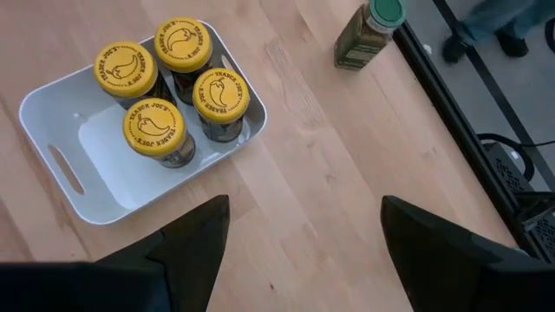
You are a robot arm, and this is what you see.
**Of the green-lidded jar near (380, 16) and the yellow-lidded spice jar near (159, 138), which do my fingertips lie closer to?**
Pretty sure it's the yellow-lidded spice jar.

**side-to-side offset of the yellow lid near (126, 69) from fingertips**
Around 140 mm left.

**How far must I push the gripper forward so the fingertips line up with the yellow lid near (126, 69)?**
Around 150 mm forward.

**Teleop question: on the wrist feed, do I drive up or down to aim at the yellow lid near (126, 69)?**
Up.

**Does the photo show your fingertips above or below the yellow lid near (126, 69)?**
In the photo, the fingertips are below the yellow lid near (126, 69).

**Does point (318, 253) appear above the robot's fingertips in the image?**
No.

